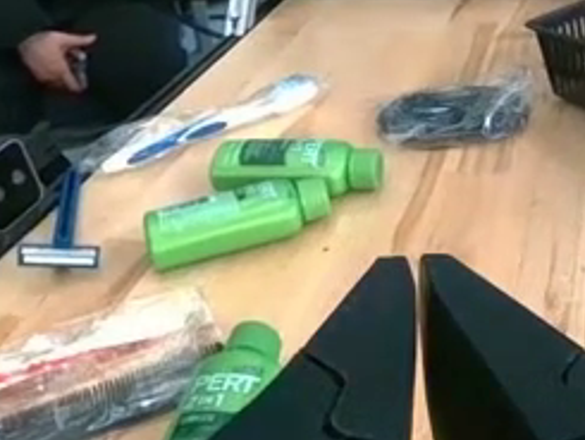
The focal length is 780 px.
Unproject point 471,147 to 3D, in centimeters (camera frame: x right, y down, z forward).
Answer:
(11.3, -4.6, 47.5)

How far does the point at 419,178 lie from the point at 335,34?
273 millimetres

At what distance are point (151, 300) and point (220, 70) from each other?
308 mm

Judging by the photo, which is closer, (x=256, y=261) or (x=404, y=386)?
(x=404, y=386)

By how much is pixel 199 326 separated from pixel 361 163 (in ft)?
0.452

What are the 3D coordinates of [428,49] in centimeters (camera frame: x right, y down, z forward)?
(11.3, -14.1, 62.2)

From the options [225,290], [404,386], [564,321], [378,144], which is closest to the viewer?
[404,386]

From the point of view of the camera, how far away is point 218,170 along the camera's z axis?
0.458 m

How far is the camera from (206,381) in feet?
0.990

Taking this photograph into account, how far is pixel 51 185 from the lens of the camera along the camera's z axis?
495 millimetres

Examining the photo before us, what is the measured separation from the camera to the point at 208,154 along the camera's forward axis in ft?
1.692

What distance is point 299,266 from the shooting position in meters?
0.400

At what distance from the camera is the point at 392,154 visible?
48.2 cm

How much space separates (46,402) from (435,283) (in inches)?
11.14

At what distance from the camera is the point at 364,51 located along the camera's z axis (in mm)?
638

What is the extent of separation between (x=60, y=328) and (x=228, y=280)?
0.082 metres

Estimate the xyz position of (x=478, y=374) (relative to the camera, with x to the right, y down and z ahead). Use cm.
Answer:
(1.8, 1.4, 7.4)

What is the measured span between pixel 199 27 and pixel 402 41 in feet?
1.012

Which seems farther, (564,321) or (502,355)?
(564,321)

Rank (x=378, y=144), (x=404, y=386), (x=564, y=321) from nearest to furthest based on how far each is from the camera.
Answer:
(x=404, y=386), (x=564, y=321), (x=378, y=144)

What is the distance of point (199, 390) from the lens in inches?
11.80

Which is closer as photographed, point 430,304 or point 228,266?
point 430,304

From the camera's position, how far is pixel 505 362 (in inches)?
2.82
